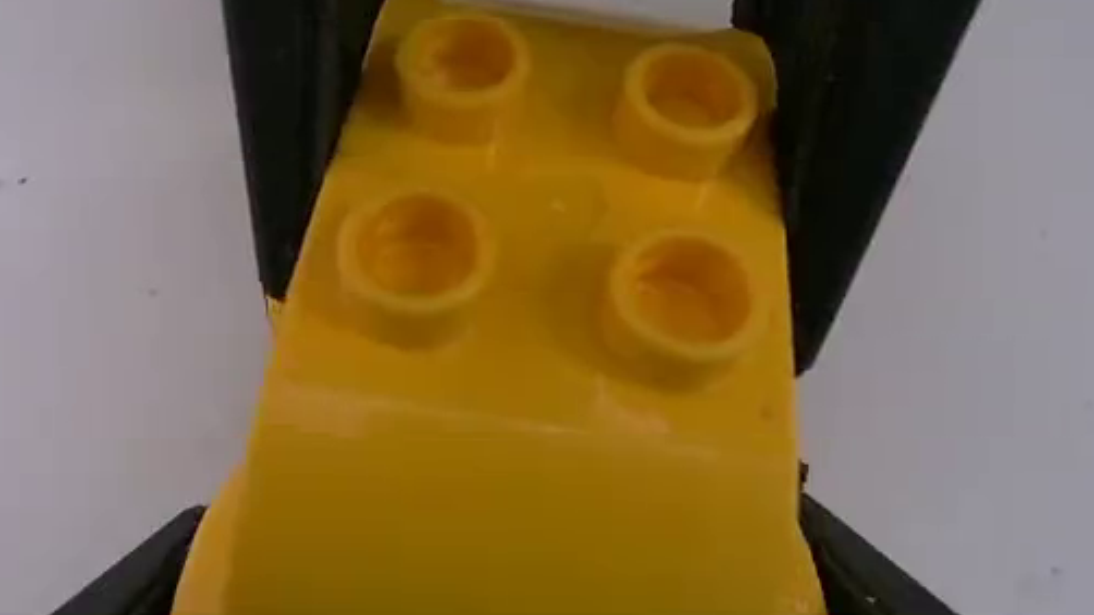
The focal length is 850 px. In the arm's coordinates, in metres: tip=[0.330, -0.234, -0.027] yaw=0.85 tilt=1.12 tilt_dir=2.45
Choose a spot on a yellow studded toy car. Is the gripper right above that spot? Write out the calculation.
Yellow studded toy car: pixel (517, 535)
Spot straight below the gripper: (495, 546)
Offset right in the picture ≈ 0.003 m
Offset up in the picture ≈ -0.014 m
Picture right, in the arm's axes = (cos(yaw), sin(yaw)) = (cos(0.85), sin(0.85)) = (0.660, 0.751)
Picture up, in the arm's axes = (-sin(yaw), cos(yaw)) = (-0.751, 0.660)
Move = offset right × picture right + offset up × picture up = 0.003 × (0.660, 0.751) + (-0.014) × (-0.751, 0.660) = (0.012, -0.007) m
New position = tip + move = (0.330, -0.234) + (0.012, -0.007) = (0.342, -0.241) m
Length of the move = √(0.012² + (-0.007)²) = 0.014 m
Lined up (within 0.02 m)? 0.014 < 0.02, so yes
